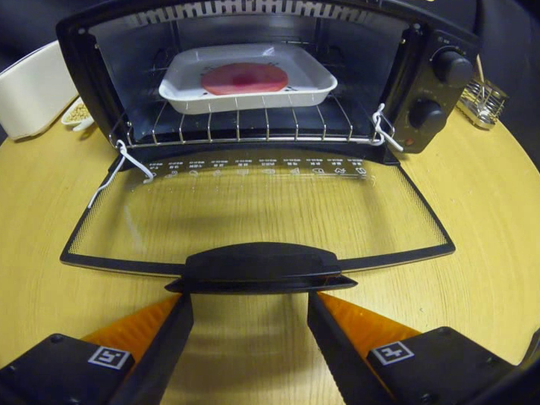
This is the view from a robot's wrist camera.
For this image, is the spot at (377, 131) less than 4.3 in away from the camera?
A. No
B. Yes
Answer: A. No
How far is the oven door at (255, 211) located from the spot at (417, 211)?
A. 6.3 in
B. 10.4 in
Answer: A. 6.3 in
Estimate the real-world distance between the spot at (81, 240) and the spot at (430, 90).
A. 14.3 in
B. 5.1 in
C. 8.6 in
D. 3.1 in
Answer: A. 14.3 in
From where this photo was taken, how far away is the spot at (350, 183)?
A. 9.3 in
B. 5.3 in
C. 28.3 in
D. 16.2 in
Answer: A. 9.3 in
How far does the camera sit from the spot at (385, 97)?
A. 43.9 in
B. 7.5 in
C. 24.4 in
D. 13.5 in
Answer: B. 7.5 in
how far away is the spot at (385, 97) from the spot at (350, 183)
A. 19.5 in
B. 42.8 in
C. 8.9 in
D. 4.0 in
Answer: D. 4.0 in
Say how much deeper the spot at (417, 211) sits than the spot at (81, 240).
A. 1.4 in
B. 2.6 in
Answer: A. 1.4 in
